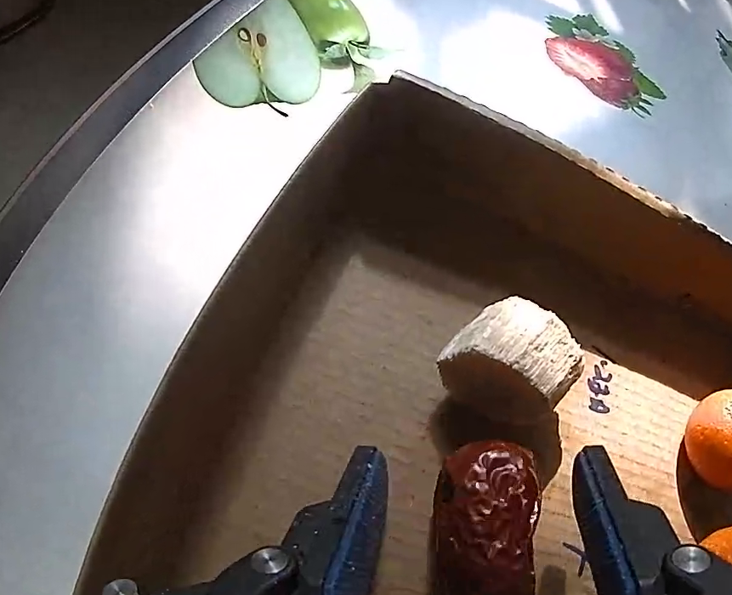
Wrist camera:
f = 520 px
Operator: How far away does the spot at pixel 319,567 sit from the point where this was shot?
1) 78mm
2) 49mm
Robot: 1
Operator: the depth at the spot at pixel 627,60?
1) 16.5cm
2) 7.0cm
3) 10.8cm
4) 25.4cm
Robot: 4
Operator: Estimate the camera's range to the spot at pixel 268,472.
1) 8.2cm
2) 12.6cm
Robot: 2
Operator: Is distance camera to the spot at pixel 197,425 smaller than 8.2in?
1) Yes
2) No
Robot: 1
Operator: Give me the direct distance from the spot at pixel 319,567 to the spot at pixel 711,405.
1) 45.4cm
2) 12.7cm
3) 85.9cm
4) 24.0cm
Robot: 2
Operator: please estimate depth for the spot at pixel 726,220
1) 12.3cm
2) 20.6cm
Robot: 2
